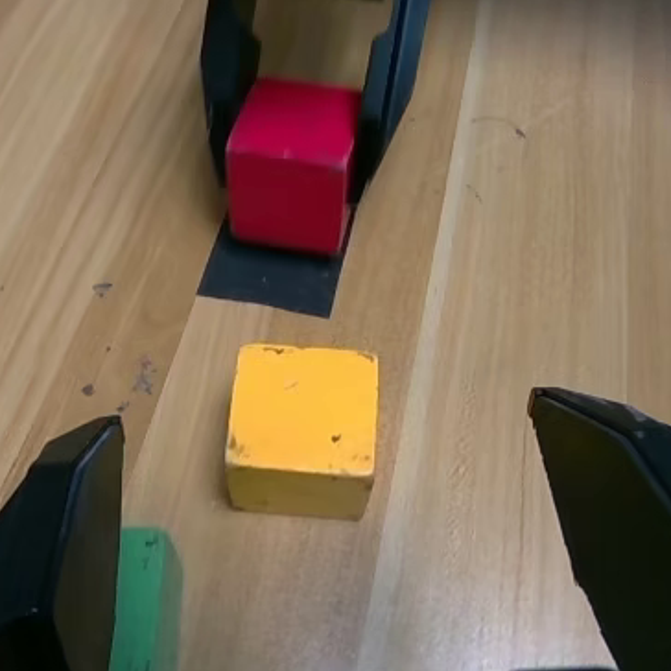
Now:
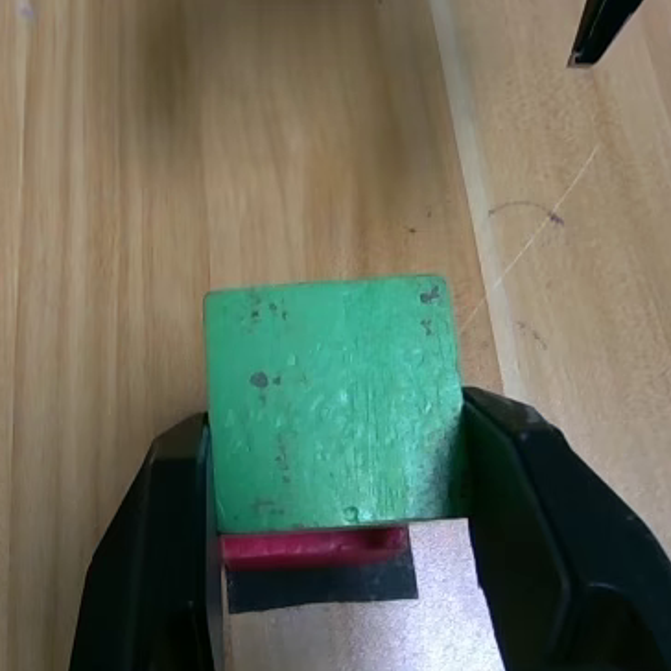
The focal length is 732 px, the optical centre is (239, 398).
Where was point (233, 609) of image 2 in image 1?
[201, 295]
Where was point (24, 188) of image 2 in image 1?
[161, 46]
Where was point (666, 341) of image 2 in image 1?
[574, 219]
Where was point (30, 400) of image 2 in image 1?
[117, 156]
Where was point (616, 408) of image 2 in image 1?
[520, 248]
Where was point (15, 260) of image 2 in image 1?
[139, 82]
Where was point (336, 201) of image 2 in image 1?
hidden
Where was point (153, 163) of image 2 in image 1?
hidden
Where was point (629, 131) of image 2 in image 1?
[598, 94]
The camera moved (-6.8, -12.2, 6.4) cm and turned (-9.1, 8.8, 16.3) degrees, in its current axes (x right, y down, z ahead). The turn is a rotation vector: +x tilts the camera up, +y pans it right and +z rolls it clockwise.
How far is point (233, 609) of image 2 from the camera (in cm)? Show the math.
Match in image 1: (201, 295)
Lens distortion: small
Corrected for the turn = (201, 295) rotated by (9.1, -8.8, -16.3) degrees = (38, 203)
Disparity in y = 203 − 609 = -406 px
Pixels from centre = 203 − 398 = -195 px
Depth = (focal length × move down − pixels from centre × move ahead) ÷ disparity = (732 × (-12.2) − (-195) × 6.4) ÷ (-406) = (-8930.4 − (-1248)) ÷ (-406) = -7682.4 ÷ (-406) = 18.9 cm
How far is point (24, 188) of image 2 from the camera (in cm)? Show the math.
Match in image 1: (161, 46)
Lens distortion: small
Corrected for the turn = (161, 46) rotated by (9.1, -8.8, -16.3) degrees = (-96, -68)
Disparity in y = -68 − 188 = -256 px
Pixels from centre = -68 − 398 = -466 px
Depth = (focal length × move down − pixels from centre × move ahead) ÷ disparity = (732 × (-12.2) − (-466) × 6.4) ÷ (-256) = (-8930.4 − (-2982.4)) ÷ (-256) = -5948 ÷ (-256) = 23.2 cm
